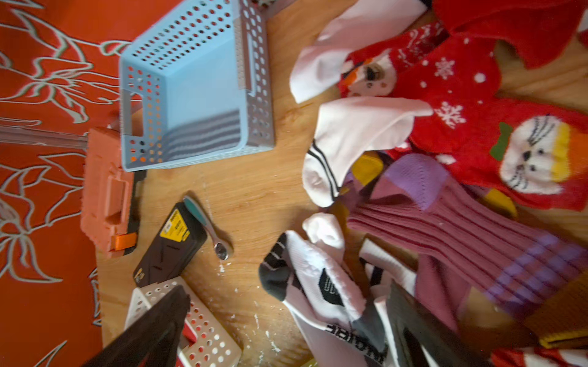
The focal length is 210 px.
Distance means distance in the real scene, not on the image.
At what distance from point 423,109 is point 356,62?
70mm

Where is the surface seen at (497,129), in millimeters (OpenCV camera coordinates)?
(183, -40, 179)

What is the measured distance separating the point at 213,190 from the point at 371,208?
284 millimetres

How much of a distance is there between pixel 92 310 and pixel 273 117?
0.85m

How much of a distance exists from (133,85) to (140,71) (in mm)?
34

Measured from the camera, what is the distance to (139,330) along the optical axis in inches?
2.67

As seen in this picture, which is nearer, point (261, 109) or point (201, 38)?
point (261, 109)

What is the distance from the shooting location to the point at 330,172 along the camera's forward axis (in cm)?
21.1

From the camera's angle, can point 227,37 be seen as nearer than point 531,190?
No

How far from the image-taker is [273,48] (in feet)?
1.04

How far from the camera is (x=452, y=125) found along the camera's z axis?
0.18 m

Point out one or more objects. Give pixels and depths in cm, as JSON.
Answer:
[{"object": "purple ribbed sock", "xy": [461, 229], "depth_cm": 18.0}, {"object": "ratchet wrench", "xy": [207, 225], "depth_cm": 38.3}]

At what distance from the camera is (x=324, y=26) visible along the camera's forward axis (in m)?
0.28

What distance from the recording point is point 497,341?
0.19 metres

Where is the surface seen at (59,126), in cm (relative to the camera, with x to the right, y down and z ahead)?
(-67.6, -14.4, 60.9)

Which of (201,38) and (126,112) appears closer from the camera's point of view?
(201,38)

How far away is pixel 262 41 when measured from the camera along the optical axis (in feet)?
0.99

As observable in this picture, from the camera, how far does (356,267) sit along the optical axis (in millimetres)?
257
